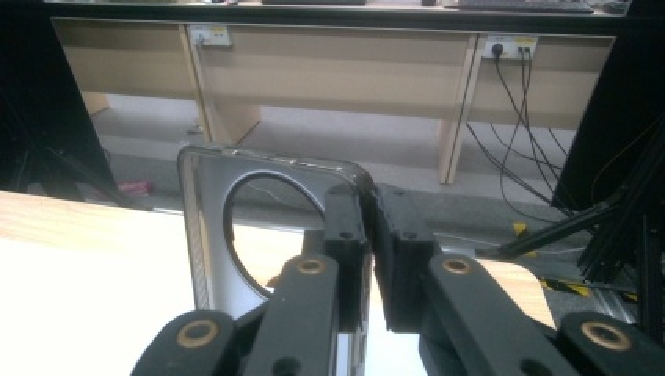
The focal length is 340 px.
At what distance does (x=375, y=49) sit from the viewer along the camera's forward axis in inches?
53.98

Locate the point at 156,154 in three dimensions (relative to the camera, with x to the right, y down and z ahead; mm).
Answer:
(-977, -189, 1880)

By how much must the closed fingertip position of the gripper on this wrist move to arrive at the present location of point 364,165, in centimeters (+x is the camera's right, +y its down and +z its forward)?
(16.1, -12.9, 169.6)

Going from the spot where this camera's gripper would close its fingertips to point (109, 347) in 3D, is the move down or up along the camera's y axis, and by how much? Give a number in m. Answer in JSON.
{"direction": "down", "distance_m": 0.121}

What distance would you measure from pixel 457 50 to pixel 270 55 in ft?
2.503

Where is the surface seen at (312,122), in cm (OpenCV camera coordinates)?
(-12.8, -42.9, 223.5)

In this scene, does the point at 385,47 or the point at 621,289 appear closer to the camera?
the point at 621,289

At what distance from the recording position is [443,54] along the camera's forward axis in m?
1.325

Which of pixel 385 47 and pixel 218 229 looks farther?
pixel 385 47

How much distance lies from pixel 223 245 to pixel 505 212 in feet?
4.996

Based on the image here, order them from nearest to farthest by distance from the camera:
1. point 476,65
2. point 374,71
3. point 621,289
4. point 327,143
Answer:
1. point 621,289
2. point 476,65
3. point 374,71
4. point 327,143

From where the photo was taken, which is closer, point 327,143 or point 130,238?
point 130,238

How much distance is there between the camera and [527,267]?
116.9 centimetres

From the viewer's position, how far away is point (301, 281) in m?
0.066

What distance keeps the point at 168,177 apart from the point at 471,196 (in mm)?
1450

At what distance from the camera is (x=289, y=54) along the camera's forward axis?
1445mm

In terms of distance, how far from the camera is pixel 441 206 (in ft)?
4.987

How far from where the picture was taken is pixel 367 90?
4.856 ft

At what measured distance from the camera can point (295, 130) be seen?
214.5 cm

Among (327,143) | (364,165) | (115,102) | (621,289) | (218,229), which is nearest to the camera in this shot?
(218,229)

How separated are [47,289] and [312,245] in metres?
0.363

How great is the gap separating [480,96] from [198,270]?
1.426 meters

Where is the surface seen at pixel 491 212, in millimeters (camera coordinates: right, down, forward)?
(687, 103, 1469)

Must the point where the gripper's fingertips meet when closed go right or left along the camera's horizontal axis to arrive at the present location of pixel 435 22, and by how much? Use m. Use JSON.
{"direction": "right", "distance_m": 0.264}

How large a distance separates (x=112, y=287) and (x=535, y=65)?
1431 mm

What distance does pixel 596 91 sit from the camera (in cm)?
98.5

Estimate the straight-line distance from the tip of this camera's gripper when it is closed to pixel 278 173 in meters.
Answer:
0.046
